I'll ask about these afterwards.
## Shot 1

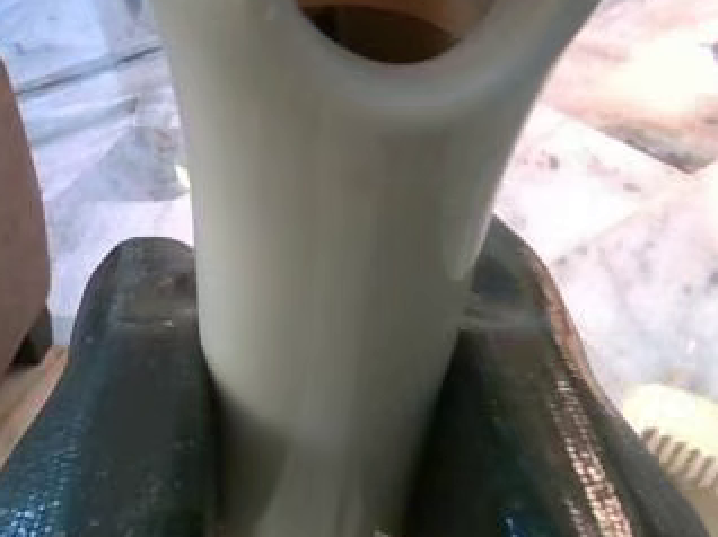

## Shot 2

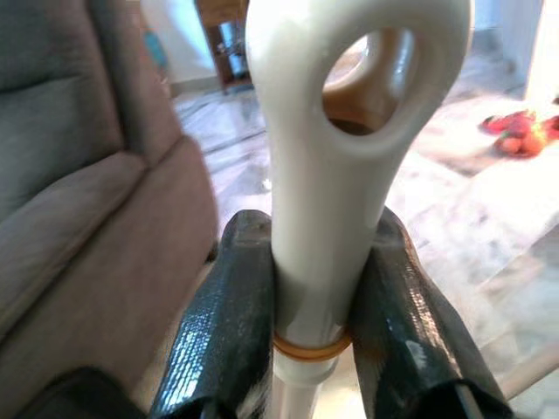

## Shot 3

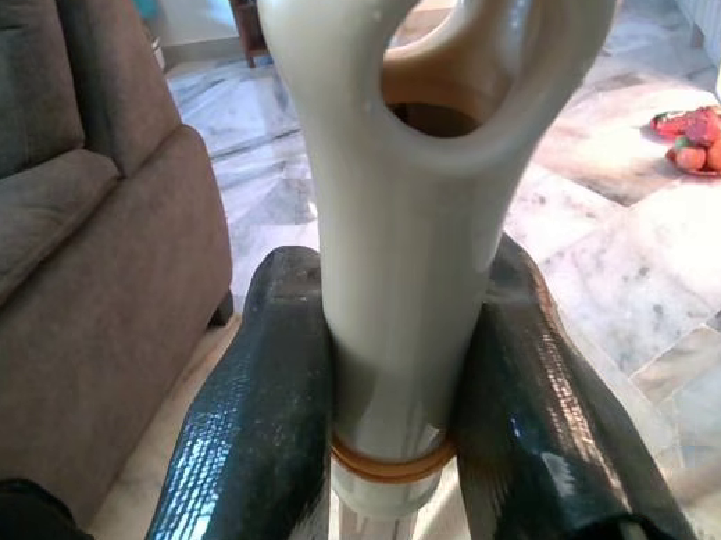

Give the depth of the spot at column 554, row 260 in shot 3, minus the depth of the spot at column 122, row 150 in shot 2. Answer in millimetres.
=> 398
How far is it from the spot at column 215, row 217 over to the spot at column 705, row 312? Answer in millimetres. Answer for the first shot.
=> 1197
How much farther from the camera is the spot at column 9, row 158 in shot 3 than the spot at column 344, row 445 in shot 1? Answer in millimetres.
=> 723
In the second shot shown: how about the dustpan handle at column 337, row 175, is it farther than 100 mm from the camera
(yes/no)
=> no
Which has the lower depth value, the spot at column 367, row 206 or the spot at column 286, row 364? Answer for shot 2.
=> spot at column 367, row 206
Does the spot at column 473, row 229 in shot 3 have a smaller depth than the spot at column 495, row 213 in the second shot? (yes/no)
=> yes
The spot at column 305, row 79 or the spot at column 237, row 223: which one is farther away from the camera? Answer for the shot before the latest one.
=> spot at column 237, row 223
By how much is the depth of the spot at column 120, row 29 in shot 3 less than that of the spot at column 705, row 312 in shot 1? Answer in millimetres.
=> 320
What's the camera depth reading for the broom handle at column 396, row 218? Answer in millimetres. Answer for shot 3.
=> 62
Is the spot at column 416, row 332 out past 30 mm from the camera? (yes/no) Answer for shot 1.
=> yes
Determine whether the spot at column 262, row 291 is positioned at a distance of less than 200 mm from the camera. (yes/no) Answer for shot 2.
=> yes
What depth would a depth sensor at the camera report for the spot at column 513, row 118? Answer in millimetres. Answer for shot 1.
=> 68
